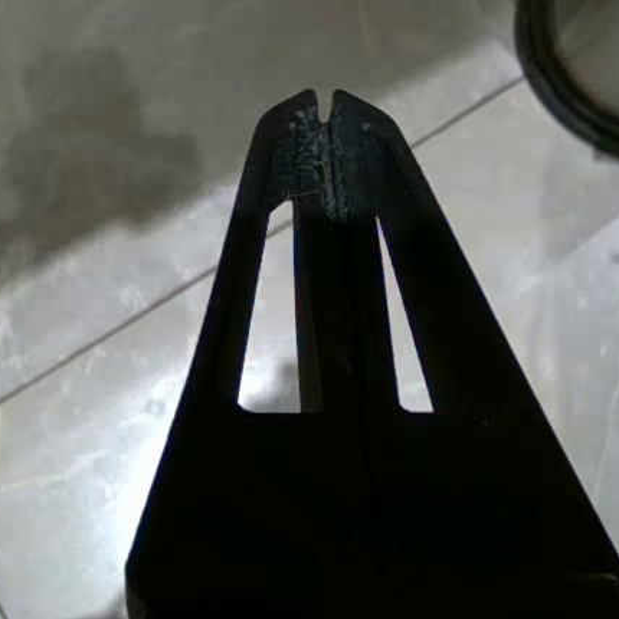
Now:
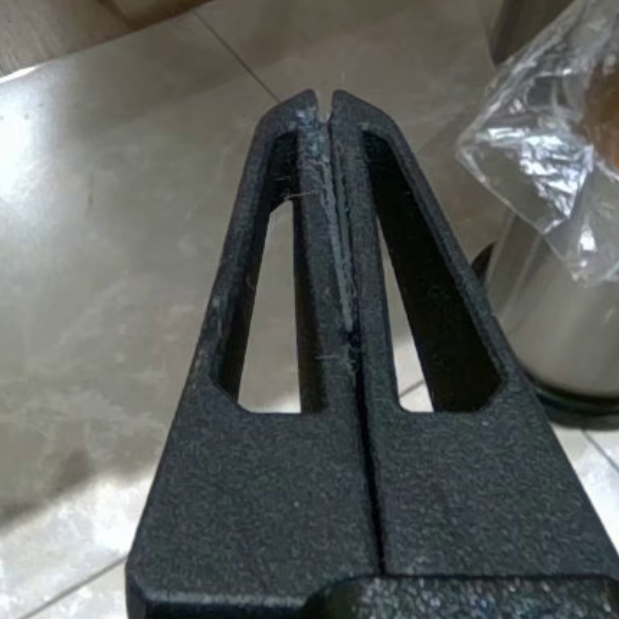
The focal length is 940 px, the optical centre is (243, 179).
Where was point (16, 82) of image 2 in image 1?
out of view
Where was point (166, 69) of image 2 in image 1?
out of view
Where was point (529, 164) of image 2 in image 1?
out of view
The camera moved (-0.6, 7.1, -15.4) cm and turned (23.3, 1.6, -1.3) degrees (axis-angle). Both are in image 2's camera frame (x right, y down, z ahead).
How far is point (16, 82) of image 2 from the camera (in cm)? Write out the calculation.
Match in image 1: out of view, so can't triangulate
Depth by eye ≈ 120.1 cm
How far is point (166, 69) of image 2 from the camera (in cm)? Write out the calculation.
Match in image 1: out of view, so can't triangulate
Depth by eye ≈ 122.0 cm
